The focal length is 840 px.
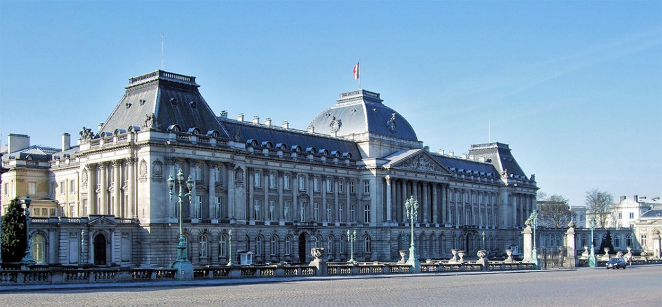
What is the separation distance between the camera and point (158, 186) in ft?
251

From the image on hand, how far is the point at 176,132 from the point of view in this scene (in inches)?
3068

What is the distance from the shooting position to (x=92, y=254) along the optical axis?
238ft

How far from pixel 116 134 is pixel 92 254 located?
12427 mm

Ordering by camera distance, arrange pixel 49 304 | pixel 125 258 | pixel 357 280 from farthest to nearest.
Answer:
pixel 125 258 > pixel 357 280 > pixel 49 304

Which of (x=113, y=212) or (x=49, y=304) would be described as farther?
(x=113, y=212)

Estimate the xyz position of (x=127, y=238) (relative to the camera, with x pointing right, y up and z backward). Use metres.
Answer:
(-18.20, -7.58, -75.44)

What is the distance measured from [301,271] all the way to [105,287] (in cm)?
1796

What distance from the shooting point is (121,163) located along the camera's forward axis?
79.2m

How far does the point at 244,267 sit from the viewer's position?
53219 mm

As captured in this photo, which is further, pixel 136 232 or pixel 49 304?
pixel 136 232

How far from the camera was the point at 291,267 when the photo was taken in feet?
181

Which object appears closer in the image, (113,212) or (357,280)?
(357,280)

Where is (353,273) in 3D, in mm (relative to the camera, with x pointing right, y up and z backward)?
(1637, -8578, -60125)

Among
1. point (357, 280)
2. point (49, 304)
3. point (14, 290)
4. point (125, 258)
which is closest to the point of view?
point (49, 304)

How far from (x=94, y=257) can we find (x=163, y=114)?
1469 cm

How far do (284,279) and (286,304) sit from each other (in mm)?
19018

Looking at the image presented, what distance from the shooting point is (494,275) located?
6362 centimetres

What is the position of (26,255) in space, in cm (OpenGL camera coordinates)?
(-1931, -648, -5350)

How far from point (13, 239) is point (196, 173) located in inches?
733

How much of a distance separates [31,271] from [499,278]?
103ft

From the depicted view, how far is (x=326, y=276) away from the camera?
56781 millimetres

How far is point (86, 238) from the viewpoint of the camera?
72.6m
